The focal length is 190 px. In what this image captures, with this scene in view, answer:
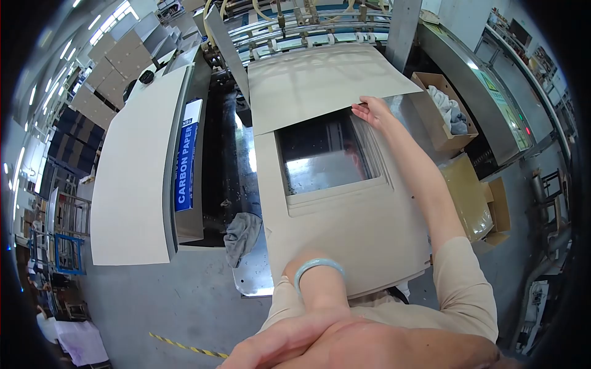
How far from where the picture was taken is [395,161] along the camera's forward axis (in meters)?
0.376

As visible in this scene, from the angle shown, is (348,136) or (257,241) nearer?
(257,241)

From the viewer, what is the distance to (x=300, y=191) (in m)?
0.516

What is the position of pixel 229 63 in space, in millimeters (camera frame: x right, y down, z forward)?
(-161, -310, 379)

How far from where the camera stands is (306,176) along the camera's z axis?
0.535 m

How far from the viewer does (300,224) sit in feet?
1.281

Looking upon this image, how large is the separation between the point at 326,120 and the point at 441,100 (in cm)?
41.7

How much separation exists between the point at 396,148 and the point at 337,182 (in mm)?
294

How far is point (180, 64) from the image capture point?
465mm

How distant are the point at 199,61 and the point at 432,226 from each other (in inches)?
32.39

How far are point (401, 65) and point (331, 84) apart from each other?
295 mm

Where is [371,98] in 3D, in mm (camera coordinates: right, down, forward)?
(187, -215, 393)

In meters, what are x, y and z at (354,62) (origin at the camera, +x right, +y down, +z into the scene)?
(0.198, -0.412, 0.501)

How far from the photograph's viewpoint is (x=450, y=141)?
442 millimetres

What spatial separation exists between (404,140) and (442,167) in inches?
9.55

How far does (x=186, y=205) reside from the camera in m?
0.278

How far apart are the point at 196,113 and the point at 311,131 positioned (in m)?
0.408

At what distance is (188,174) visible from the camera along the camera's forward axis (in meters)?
0.298

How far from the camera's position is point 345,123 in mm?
653
